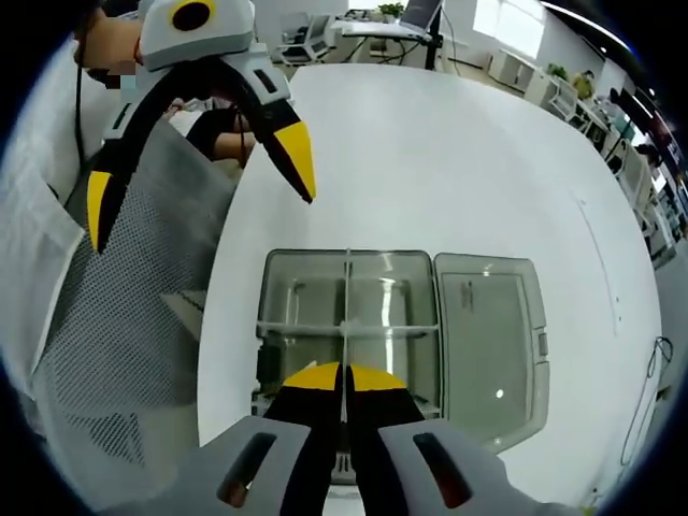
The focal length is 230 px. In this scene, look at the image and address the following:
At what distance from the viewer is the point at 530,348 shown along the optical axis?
0.459 ft

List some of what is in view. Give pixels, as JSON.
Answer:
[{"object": "clear divider", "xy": [346, 291]}]

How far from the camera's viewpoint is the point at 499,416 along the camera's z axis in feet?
0.39

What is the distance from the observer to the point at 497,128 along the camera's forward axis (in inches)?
12.45

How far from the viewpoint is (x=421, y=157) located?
0.870ft

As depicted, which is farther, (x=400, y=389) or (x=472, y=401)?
(x=472, y=401)

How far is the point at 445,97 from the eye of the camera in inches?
14.27

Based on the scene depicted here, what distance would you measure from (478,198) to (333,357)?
0.788 ft

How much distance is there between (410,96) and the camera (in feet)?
1.16

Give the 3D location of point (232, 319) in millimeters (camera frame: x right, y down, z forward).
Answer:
(-102, 51, 184)

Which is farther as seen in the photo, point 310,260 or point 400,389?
point 310,260

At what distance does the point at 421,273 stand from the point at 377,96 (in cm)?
37.7

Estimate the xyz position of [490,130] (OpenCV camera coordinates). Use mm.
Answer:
(275, -250, 310)

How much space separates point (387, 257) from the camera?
0.518 feet

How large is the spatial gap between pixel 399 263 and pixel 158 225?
0.23 meters

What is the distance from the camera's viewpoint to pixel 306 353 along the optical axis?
0.562 ft

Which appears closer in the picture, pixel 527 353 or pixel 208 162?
pixel 527 353

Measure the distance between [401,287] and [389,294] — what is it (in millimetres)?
12
